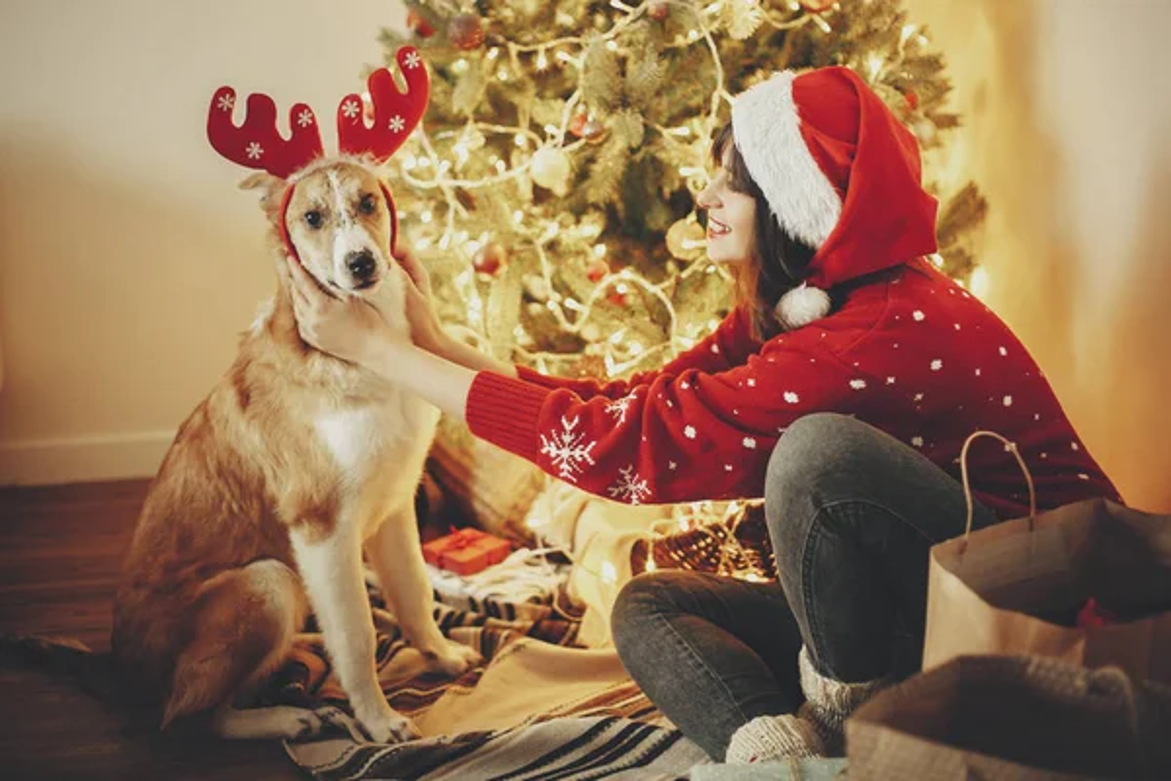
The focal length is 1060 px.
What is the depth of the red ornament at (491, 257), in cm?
217.8
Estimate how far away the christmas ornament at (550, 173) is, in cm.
215.0
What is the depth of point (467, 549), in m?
2.43
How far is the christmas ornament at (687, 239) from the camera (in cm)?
219.5
